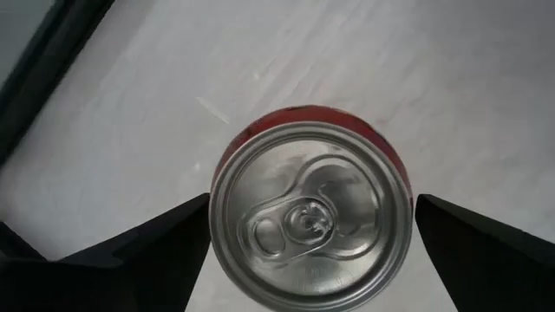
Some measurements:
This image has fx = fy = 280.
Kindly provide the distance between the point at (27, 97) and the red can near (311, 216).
23.3 centimeters
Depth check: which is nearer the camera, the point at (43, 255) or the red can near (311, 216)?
the red can near (311, 216)
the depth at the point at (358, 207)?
9.2 centimeters
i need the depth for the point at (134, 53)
20.1 centimeters
